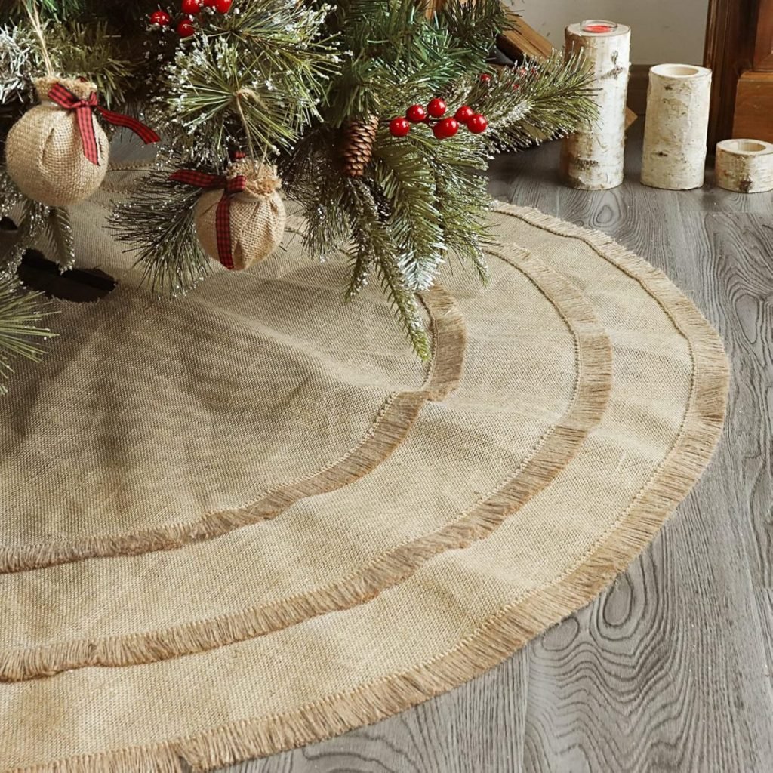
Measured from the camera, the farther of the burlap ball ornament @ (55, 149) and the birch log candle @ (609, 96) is the birch log candle.
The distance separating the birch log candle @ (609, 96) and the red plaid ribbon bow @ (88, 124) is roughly ninety-four centimetres.
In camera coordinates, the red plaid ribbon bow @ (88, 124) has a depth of one hundred eighteen centimetres.
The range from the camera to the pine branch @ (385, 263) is one hundred thirty-seven centimetres.
